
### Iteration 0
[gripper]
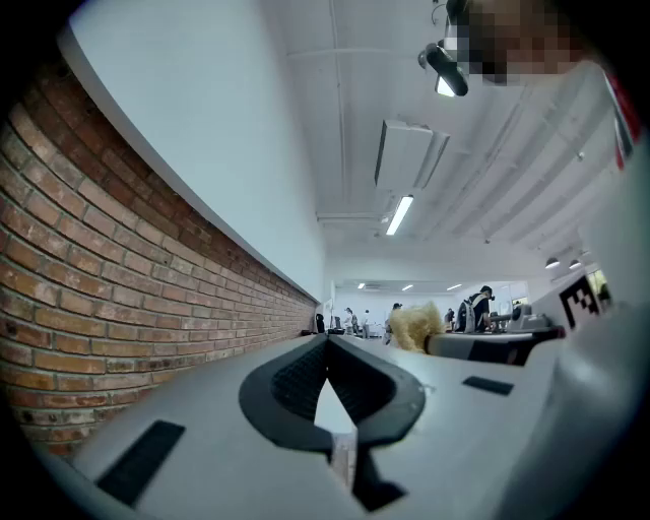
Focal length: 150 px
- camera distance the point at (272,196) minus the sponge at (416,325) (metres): 0.89

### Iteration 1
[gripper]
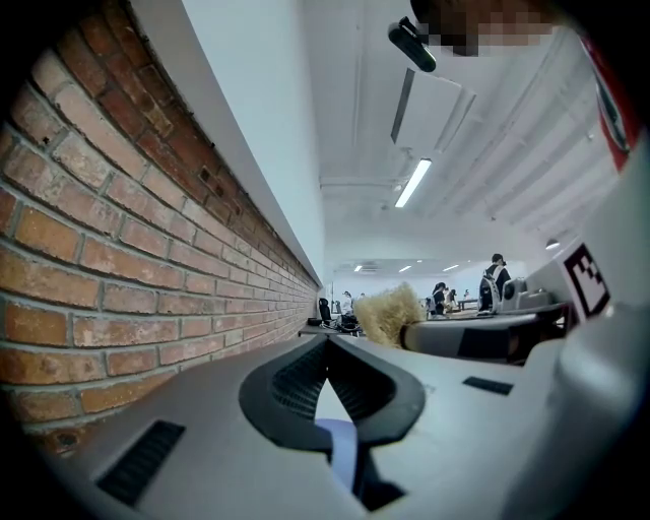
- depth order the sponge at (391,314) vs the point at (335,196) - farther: point at (335,196)
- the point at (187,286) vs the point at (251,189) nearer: point at (187,286)
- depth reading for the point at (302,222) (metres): 1.01
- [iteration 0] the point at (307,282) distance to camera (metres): 2.17
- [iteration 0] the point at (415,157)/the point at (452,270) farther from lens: point at (452,270)
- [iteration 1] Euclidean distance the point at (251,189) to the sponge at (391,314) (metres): 0.57
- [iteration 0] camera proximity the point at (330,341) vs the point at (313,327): point at (330,341)
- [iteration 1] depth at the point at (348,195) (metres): 2.67
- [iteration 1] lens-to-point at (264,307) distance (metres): 0.76
